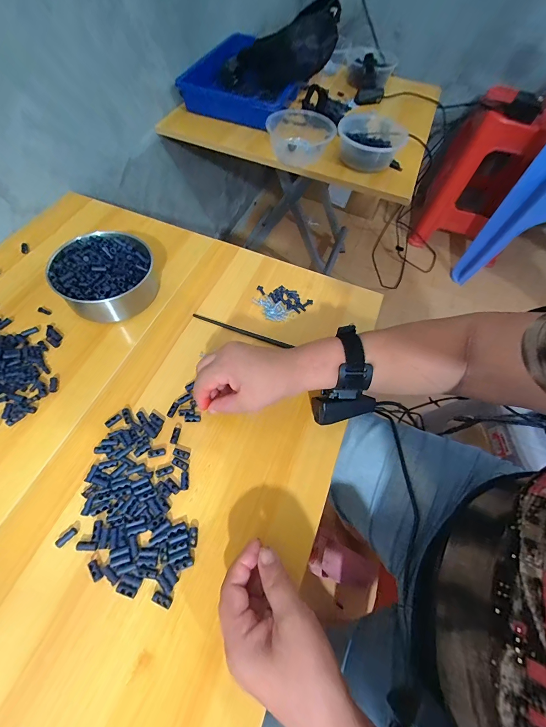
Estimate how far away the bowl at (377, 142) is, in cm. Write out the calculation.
Edges: (338, 137), (409, 137)
True span ≈ 14.1 cm
Span in pixels = 409 - 338 = 71 px
Focal length ≈ 310 px
Depth = focal length · true span / span in pixels = 310 · 14.1 / 71 = 61.6 cm
